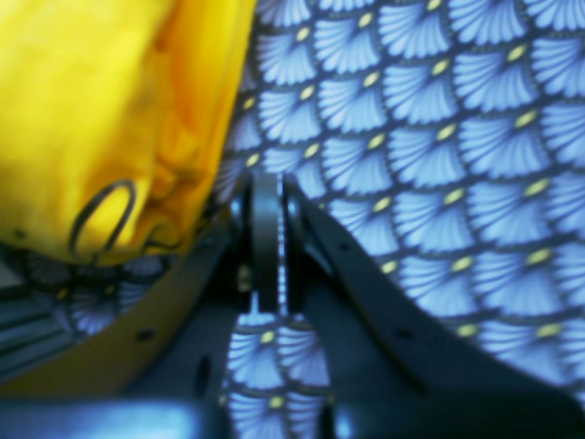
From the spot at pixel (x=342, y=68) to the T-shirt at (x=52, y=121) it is 4.5 inches.
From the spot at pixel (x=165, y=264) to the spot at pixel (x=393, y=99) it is 5.0 inches.
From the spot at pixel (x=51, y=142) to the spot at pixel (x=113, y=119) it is 0.9 inches.
